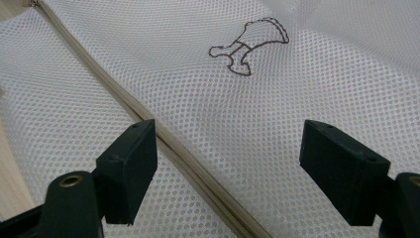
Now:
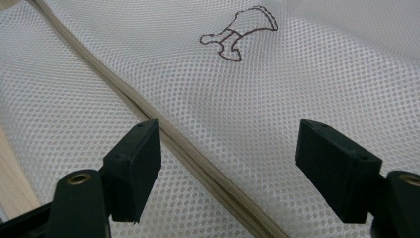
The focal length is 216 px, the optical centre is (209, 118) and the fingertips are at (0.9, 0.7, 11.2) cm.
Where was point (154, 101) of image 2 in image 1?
[161, 116]
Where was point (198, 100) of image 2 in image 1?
[207, 117]
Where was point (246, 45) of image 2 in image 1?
[256, 58]
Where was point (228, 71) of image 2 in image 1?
[237, 86]
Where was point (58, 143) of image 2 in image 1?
[56, 148]
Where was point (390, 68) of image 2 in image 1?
[399, 83]
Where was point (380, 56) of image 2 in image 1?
[390, 69]
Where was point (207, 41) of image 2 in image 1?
[216, 54]
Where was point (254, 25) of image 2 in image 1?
[264, 38]
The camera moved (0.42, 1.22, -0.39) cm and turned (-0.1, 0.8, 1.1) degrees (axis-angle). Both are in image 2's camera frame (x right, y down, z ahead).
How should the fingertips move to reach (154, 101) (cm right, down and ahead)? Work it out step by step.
In image 1: (161, 116)
Lens distortion: small
With the camera's turn undone = (161, 116) rotated by (0.1, -0.8, -1.1) degrees = (158, 117)
Parallax in y = 117 − 101 = 16 px
Pixels from centre = 117 − 118 = -1 px
Depth = (focal length × move down − pixels from centre × move ahead) / parallax = (216 × 1.22 − (-1) × (-0.39)) / 16 = (263.52 − 0.39) / 16 = 263.13 / 16 = 16.4 cm
Right of the camera = (x − centre x) × depth / focal length = (154 − 209) × 16.4 / 216 = -4.2 cm
Down from the camera = (y − centre y) × depth / focal length = (101 − 118) × 16.4 / 216 = -1.3 cm
Offset = (right, down, depth) − fingertips = (-4.2, -1.3, 16.4) − (0.9, 0.7, 11.2) = (-5.1, -2.0, 5.2) cm
Is that point where the fingertips would close? no
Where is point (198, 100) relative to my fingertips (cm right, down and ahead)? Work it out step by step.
In image 1: (207, 117)
Lens distortion: small
With the camera's turn undone = (207, 117) rotated by (0.1, -0.8, -1.1) degrees = (204, 117)
Parallax in y = 117 − 100 = 17 px
Pixels from centre = 117 − 118 = -1 px
Depth = (focal length × move down − pixels from centre × move ahead) / parallax = (216 × 1.22 − (-1) × (-0.39)) / 17 = (263.52 − 0.39) / 17 = 263.13 / 17 = 15.5 cm
Right of the camera = (x − centre x) × depth / focal length = (198 − 209) × 15.5 / 216 = -0.8 cm
Down from the camera = (y − centre y) × depth / focal length = (100 − 118) × 15.5 / 216 = -1.3 cm
Offset = (right, down, depth) − fingertips = (-0.8, -1.3, 15.5) − (0.9, 0.7, 11.2) = (-1.7, -2.0, 4.3) cm
Is that point where the fingertips would close? no
